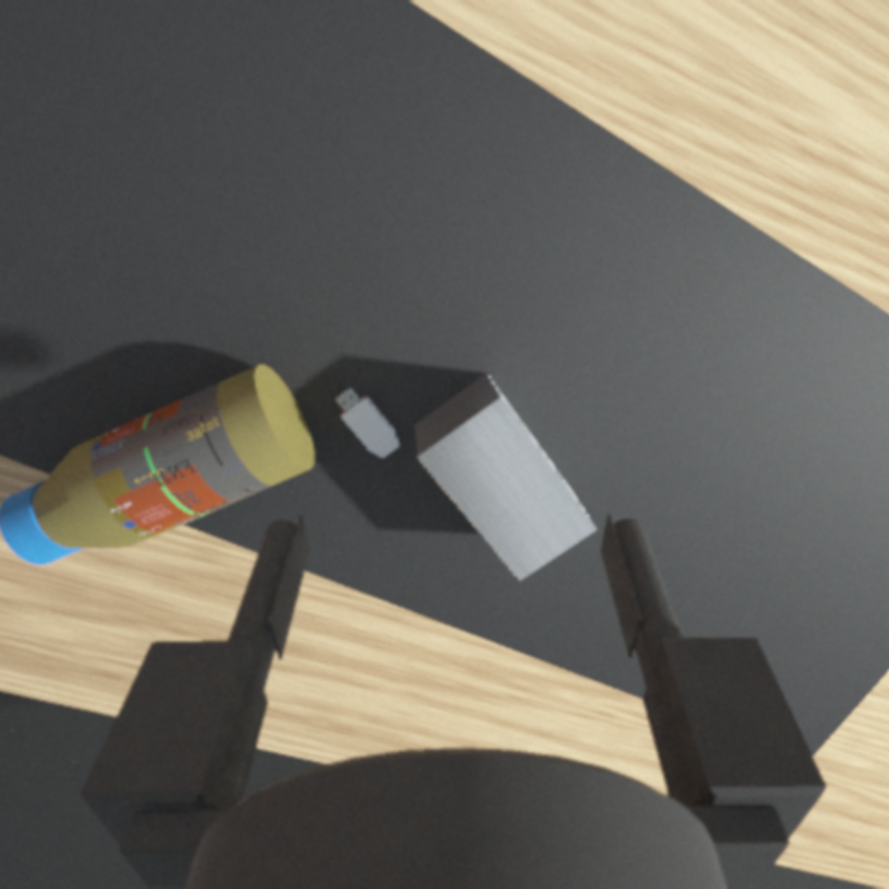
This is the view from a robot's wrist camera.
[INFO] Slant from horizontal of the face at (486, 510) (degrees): 0
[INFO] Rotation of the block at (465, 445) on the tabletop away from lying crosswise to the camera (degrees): 54
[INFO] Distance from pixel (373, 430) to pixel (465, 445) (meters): 0.048
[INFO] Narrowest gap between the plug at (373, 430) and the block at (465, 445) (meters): 0.009
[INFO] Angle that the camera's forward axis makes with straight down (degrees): 21
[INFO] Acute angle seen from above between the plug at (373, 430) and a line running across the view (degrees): 54
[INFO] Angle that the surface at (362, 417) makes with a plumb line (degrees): 89
